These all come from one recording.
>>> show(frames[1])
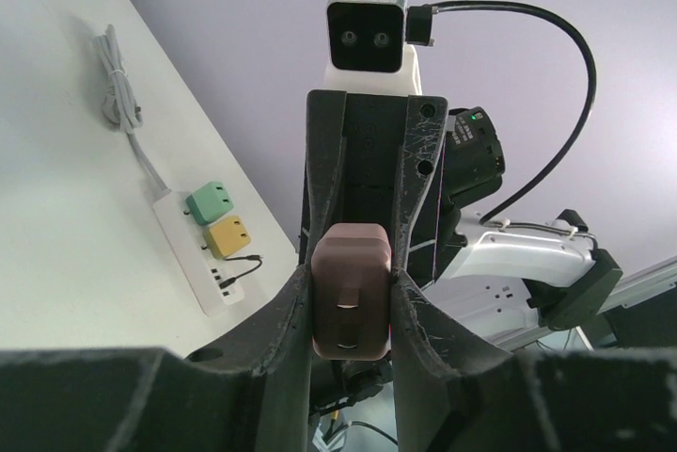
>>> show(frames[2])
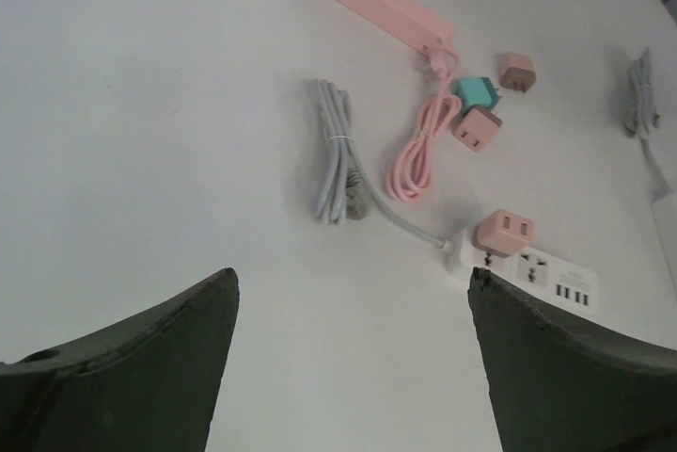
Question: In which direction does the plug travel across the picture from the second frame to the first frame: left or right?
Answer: Left

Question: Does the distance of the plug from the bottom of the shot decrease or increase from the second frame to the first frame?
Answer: Decrease

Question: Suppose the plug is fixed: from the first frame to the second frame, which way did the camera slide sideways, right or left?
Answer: Left

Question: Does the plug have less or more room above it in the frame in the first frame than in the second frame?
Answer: More

